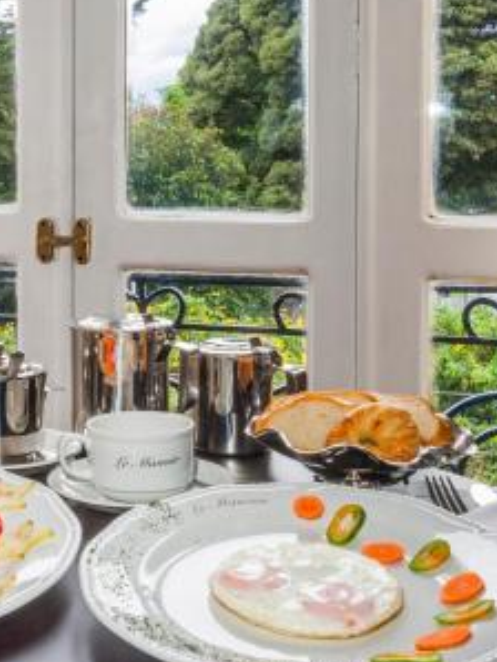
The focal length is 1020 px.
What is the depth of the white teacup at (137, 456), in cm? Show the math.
Opposite edges: (62, 460), (195, 459)
True size ≈ 13.7 cm
Apparent size = √((195 − 62)² + (460 − 459)²) = 133 px
Distance = focal length × true size / apparent size = 1020 × 13.7 / 133 = 105.1 cm
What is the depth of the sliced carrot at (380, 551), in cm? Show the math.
Opposite edges: (361, 549), (404, 556)
True size ≈ 3.9 cm
Apparent size = √((404 − 361)² + (556 − 549)²) = 44 px
Distance = focal length × true size / apparent size = 1020 × 3.9 / 44 = 90.4 cm
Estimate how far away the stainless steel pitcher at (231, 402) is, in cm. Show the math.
Opposite edges: (179, 386), (306, 386)
True size ≈ 16.6 cm
Apparent size = 306 − 179 = 127 px
Distance = focal length × true size / apparent size = 1020 × 16.6 / 127 = 133.3 cm
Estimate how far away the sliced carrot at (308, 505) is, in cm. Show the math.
Opposite edges: (291, 507), (325, 507)
True size ≈ 3.2 cm
Apparent size = 325 − 291 = 34 px
Distance = focal length × true size / apparent size = 1020 × 3.2 / 34 = 96.0 cm
